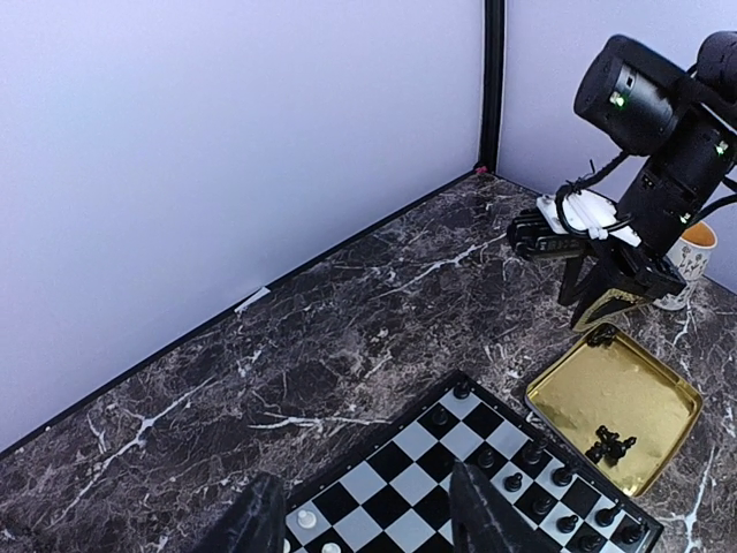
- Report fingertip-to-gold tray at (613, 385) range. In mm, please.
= 413
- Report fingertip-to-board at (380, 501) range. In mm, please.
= 260
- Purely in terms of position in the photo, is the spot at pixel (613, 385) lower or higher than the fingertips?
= higher
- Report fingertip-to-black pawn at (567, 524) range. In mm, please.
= 290
